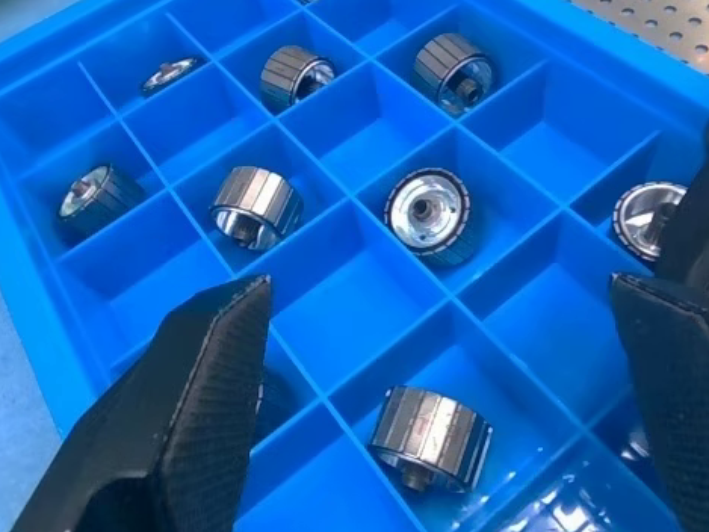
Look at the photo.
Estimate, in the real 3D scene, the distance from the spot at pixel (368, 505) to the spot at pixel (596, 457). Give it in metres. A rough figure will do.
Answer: 0.07 m
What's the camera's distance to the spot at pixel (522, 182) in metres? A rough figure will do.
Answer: 0.21 m
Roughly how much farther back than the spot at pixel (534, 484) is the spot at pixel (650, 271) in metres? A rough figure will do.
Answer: 0.03 m
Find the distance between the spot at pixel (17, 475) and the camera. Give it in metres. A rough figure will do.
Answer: 0.23 m
